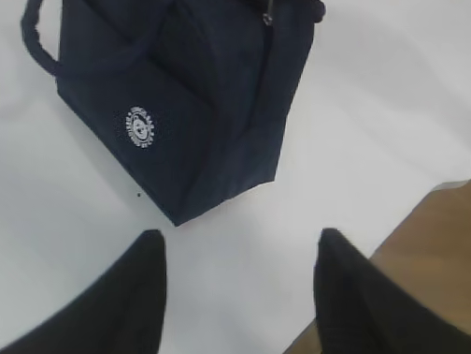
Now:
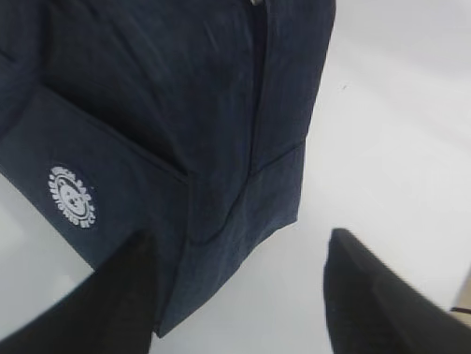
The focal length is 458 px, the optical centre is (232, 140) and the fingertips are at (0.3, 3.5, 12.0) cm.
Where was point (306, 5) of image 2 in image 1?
[296, 32]
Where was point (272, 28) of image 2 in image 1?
[275, 40]
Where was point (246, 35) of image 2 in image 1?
[260, 40]
